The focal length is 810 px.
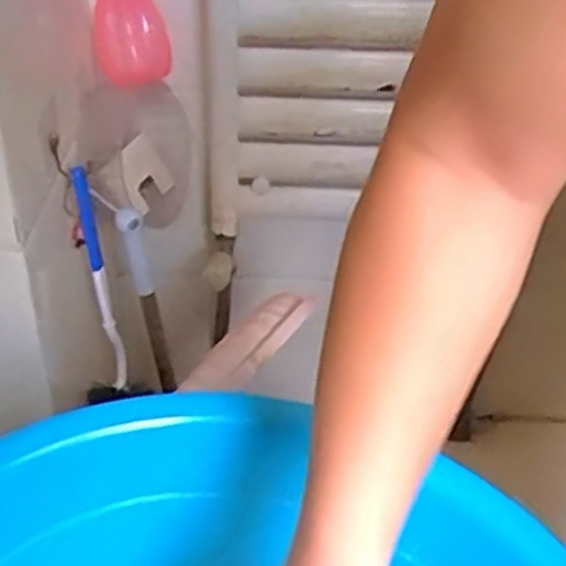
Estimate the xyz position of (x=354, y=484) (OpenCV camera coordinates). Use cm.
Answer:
(3.2, 9.1, 37.8)

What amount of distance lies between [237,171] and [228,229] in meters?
0.090

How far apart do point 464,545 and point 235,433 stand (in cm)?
15.7

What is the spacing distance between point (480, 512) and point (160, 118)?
698 millimetres

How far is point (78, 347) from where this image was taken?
979 millimetres

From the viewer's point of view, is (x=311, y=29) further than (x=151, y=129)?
No

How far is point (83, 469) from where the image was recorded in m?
0.524

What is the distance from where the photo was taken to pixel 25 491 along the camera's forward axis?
0.509m

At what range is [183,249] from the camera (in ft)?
3.822

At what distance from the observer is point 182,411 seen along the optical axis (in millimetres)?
538

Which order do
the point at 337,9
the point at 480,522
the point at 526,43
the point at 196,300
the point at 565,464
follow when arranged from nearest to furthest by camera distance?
the point at 526,43 → the point at 480,522 → the point at 337,9 → the point at 196,300 → the point at 565,464

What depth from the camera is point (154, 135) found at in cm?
104.6

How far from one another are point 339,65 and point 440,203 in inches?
24.84

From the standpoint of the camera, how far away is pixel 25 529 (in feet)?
1.696

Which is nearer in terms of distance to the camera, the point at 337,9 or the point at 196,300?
the point at 337,9

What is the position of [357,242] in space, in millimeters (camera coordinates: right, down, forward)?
(34, -19, 378)

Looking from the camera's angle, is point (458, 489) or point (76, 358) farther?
point (76, 358)

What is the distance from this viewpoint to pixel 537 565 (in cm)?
47.5

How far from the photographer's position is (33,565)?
52.6cm

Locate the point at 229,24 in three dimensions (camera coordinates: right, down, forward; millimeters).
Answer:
(-61, -296, 904)

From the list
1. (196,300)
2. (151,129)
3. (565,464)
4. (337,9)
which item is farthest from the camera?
(565,464)

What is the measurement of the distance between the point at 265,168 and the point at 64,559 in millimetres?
601

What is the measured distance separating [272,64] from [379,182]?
2.023ft
